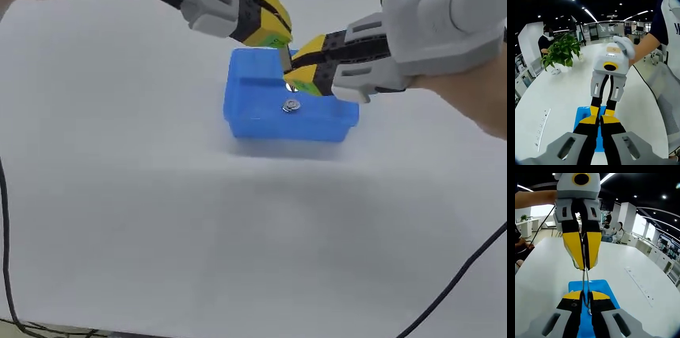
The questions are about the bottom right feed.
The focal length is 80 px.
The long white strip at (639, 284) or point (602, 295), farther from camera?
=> The long white strip at (639, 284).
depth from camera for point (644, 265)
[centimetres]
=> 57.5 cm.
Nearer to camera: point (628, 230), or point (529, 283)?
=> Point (529, 283).
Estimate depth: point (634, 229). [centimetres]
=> 429.4 cm.
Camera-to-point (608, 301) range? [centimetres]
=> 7.4 cm.
